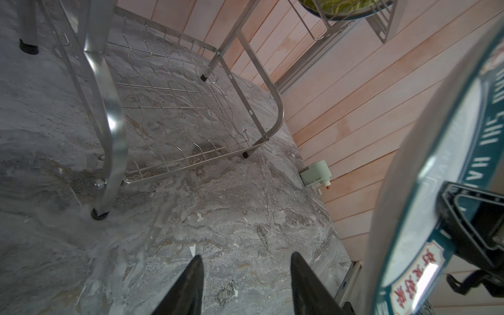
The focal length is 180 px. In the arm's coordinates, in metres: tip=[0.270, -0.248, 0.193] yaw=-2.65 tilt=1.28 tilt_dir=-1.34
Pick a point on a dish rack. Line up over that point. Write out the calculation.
Dish rack: pixel (158, 84)
Going straight down, the gripper lands at: (139, 298)
Error right in the picture ≈ -0.087 m, ignoring height (the point only appears right of the landing spot because of the viewpoint)
Error up in the picture ≈ 0.330 m
Picture right, in the arm's axes = (cos(yaw), sin(yaw)) = (cos(-2.65), sin(-2.65)) = (-0.882, -0.472)
Picture up, in the arm's axes = (-sin(yaw), cos(yaw)) = (0.472, -0.882)
Move = error right × picture right + error up × picture up = -0.087 × (-0.882, -0.472) + 0.330 × (0.472, -0.882) = (0.232, -0.250) m
Target = tip + move = (0.270, -0.248) + (0.232, -0.250) = (0.502, -0.498) m
Length of the move = √(0.232² + (-0.250)²) = 0.341 m
Lined up before moving (within 0.02 m)? 0.341 ≥ 0.02, so no
